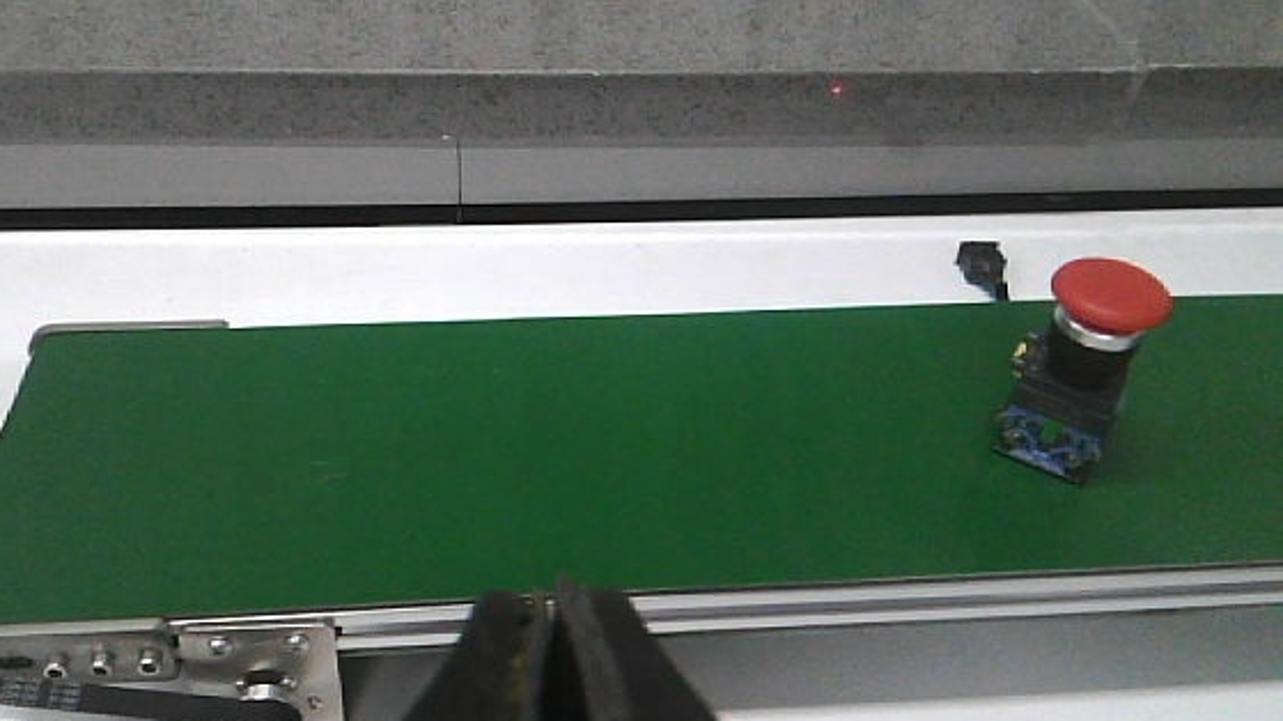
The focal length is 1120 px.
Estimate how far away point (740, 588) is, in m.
0.38
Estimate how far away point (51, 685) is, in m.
0.35
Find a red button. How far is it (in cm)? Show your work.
Position in the image: (1107, 295)
Opposite edges: (1056, 296), (1171, 296)
Size in pixels = 1171 − 1056 = 115 px
True size ≈ 3.9 cm
Depth = focal length × true size ÷ size in pixels = 1120 × 3.9 ÷ 115 = 38.0 cm
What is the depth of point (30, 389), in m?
0.44
